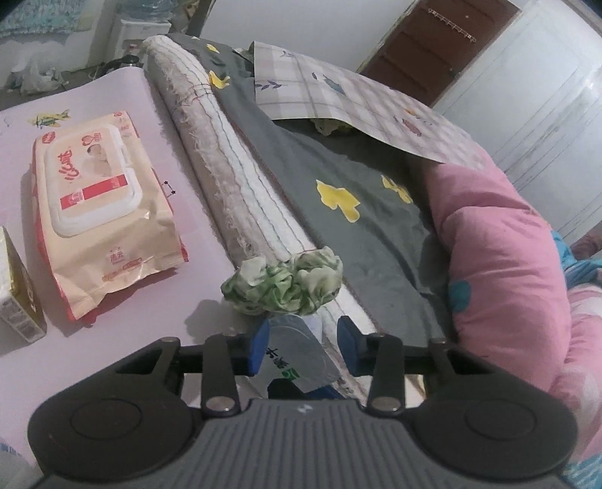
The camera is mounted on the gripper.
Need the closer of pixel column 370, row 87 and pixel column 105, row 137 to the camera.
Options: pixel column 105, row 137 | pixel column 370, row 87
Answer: pixel column 105, row 137
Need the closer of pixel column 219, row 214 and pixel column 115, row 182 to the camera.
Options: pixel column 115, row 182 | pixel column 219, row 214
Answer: pixel column 115, row 182
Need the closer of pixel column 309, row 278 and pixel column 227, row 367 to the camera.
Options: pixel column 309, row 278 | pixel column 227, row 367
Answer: pixel column 227, row 367
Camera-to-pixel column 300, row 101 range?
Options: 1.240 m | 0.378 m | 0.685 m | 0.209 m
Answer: 0.378 m
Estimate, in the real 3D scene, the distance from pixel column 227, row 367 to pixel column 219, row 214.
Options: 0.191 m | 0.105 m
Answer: 0.191 m
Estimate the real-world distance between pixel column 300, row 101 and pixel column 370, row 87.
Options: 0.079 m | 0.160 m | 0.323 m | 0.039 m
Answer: 0.323 m
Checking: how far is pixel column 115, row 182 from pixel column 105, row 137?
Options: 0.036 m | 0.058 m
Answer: 0.058 m
